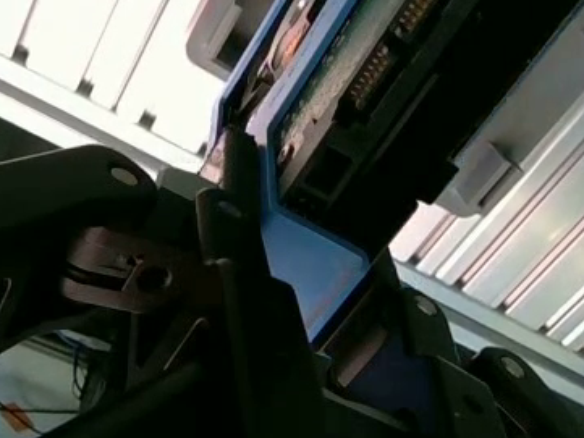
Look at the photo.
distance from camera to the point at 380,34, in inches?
roughly 4.7in

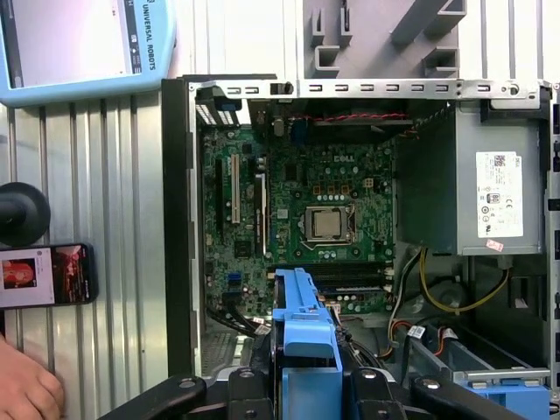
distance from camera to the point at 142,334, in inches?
roughly 18.0in

